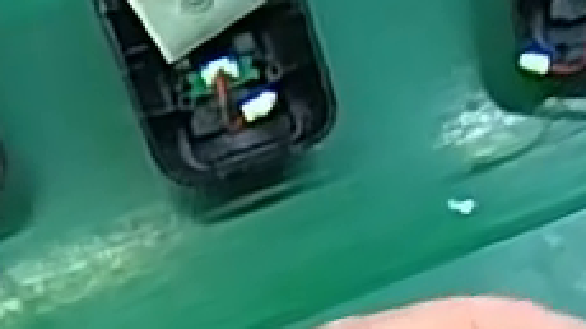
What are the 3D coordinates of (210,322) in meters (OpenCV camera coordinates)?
(-0.019, 0.036, 0.331)

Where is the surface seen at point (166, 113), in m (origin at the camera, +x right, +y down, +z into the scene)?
(-0.029, -0.012, 0.332)

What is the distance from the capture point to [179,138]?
0.332 m

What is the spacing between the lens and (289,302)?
13.15 inches

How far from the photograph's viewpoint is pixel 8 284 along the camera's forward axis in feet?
1.087

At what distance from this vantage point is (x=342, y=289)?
0.336 meters

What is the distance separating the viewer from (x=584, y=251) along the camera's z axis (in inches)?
13.00

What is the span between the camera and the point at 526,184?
0.341 meters

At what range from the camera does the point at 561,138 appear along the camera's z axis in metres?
0.345

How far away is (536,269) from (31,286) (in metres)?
0.116

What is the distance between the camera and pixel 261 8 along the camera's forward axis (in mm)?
333

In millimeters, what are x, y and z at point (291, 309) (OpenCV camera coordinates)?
(0, 33, 334)

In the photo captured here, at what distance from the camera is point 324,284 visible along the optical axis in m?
0.335
